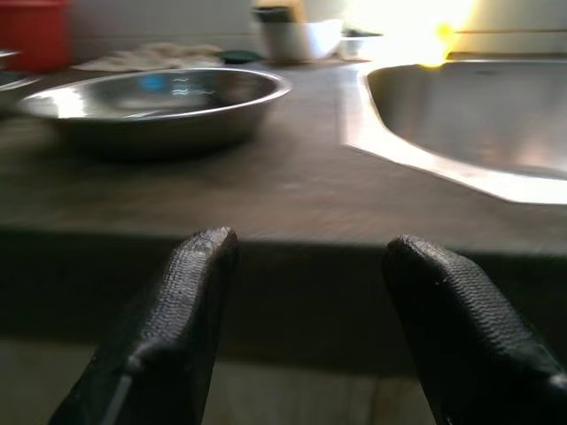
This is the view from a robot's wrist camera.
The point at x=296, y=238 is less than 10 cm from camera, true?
No
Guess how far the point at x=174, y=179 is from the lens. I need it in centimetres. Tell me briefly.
It's roughly 19.1 cm from the lens.
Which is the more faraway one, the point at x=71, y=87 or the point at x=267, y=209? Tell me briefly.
The point at x=71, y=87 is farther.
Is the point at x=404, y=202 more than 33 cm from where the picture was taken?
No
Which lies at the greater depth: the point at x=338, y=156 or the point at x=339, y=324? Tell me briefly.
It's the point at x=338, y=156.
